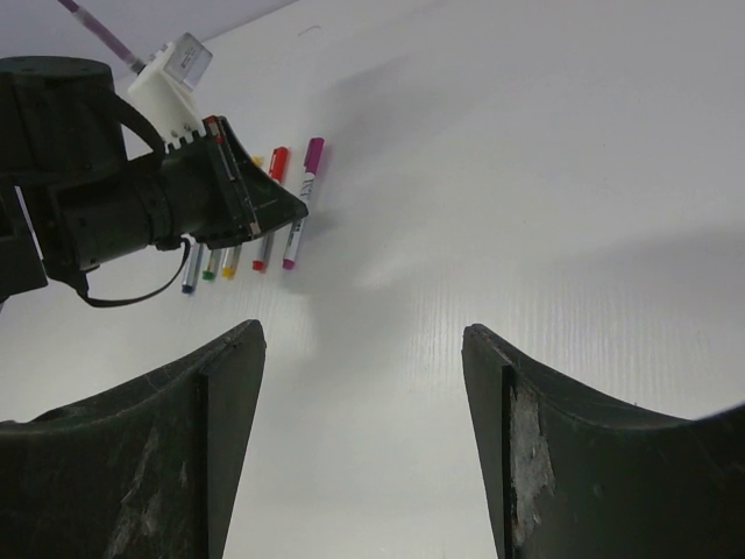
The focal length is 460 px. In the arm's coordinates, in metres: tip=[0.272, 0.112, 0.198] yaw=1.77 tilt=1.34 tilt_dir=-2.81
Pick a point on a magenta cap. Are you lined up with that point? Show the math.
Magenta cap: pixel (317, 144)
Going straight down, the gripper lands at: (511, 406)
Offset right in the picture ≈ -0.163 m
Offset up in the picture ≈ 0.269 m
Picture right, in the arm's axes = (cos(yaw), sin(yaw)) = (cos(1.77), sin(1.77)) = (-0.198, 0.980)
Picture up, in the arm's axes = (-sin(yaw), cos(yaw)) = (-0.980, -0.198)
Move = offset right * picture right + offset up * picture up = -0.163 * (-0.198, 0.980) + 0.269 * (-0.980, -0.198) = (-0.231, -0.213) m
Target = tip + move = (0.272, 0.112) + (-0.231, -0.213) = (0.041, -0.101) m
Distance to move = sqrt((-0.231)^2 + (-0.213)^2) = 0.314 m
Lined up (within 0.02 m)? 0.314 >= 0.02, so no
